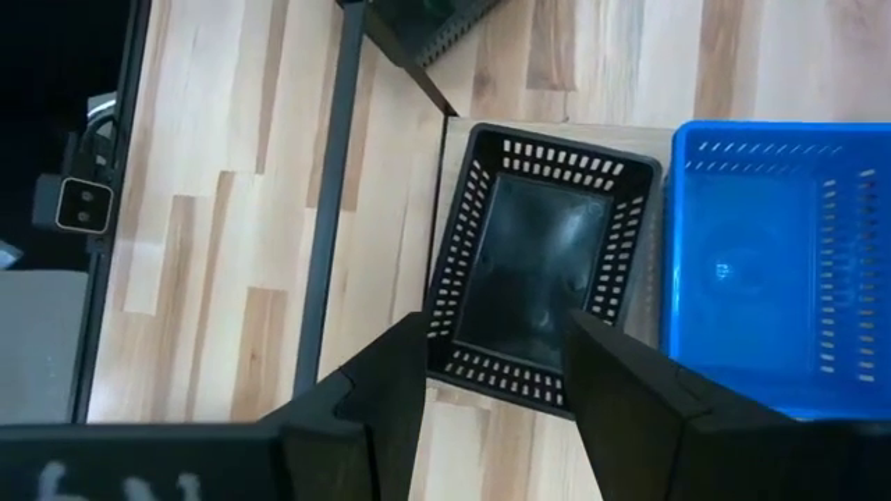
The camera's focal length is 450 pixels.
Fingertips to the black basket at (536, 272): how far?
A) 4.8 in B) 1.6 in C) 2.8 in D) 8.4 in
D
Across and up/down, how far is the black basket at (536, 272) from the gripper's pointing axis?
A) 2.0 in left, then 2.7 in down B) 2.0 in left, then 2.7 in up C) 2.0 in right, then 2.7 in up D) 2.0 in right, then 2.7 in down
D
